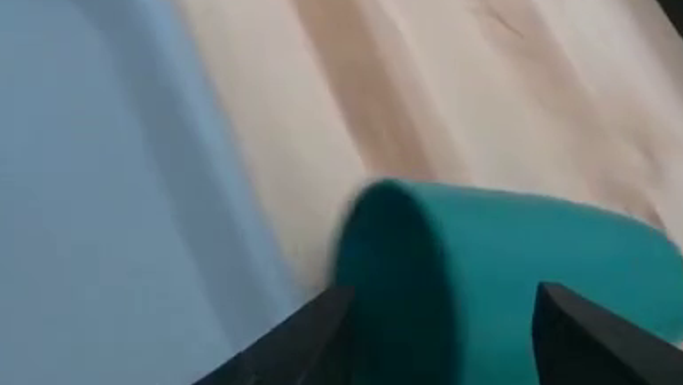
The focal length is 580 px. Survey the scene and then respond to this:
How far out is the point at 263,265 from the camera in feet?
0.570

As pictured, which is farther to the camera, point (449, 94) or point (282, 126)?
point (449, 94)

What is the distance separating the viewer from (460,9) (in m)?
0.278

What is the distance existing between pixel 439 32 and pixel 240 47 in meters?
0.094

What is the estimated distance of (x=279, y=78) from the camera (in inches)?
9.04

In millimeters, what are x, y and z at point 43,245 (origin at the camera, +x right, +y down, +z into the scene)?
(-88, 16, 177)

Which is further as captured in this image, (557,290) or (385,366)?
(385,366)

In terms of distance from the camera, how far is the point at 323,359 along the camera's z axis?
7.9 cm

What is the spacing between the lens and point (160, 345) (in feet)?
0.568

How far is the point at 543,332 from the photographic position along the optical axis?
0.312 ft

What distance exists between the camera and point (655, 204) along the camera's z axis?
0.849ft

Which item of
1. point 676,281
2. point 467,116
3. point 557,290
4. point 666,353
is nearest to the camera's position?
point 666,353

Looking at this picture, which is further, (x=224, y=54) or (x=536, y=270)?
(x=224, y=54)

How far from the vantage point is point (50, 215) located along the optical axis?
181mm

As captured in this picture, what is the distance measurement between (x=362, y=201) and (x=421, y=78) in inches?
4.07

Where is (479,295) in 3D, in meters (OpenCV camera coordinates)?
(0.032, 0.024, 0.129)

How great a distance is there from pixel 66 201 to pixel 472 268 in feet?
0.419

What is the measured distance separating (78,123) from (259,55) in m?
0.072

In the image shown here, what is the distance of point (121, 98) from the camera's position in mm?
203

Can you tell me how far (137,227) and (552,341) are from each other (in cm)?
13.8

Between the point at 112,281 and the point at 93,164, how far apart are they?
1.58 inches

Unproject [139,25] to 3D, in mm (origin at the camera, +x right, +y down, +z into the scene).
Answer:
(-66, -55, 196)

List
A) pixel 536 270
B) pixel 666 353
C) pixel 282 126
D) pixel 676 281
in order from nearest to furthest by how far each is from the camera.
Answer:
pixel 666 353 → pixel 536 270 → pixel 676 281 → pixel 282 126
